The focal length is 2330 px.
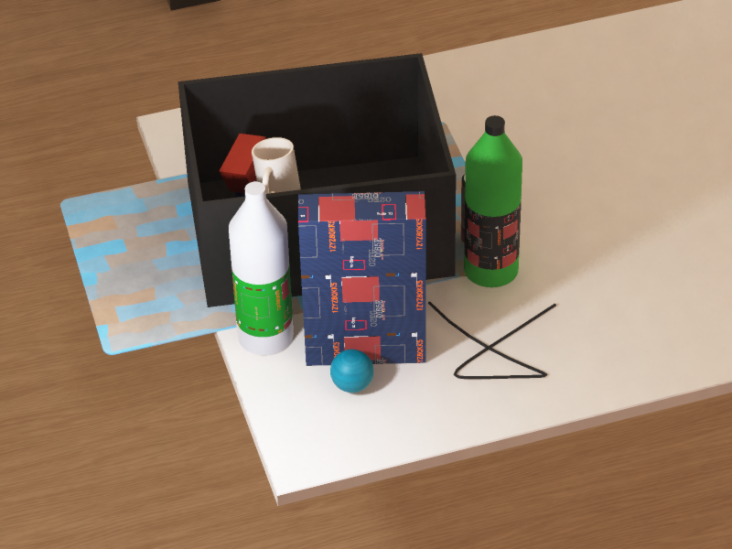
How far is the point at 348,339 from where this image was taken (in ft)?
11.729

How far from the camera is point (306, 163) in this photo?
12.863 feet

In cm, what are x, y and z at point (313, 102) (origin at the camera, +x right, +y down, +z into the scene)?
(-8.6, -28.2, 383.1)

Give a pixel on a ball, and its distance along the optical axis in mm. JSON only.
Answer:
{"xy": [351, 371], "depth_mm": 3528}

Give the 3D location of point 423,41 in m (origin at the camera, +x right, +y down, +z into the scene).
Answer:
(0.135, -0.548, 5.488)

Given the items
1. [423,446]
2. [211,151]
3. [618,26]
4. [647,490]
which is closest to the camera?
[423,446]

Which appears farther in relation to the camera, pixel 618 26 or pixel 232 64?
pixel 232 64

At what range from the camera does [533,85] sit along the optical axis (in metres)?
4.086

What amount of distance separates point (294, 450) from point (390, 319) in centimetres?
24.8

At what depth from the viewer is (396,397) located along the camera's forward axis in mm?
3566

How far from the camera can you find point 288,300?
358.6cm

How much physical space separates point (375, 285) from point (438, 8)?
2.187 metres

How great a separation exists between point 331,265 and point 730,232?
0.736 m

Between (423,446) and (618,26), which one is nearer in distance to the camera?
(423,446)

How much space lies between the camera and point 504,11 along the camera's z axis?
556.4cm

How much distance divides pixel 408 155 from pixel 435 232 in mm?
306

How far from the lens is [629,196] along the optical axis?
387.8 cm

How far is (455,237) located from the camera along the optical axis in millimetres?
3688
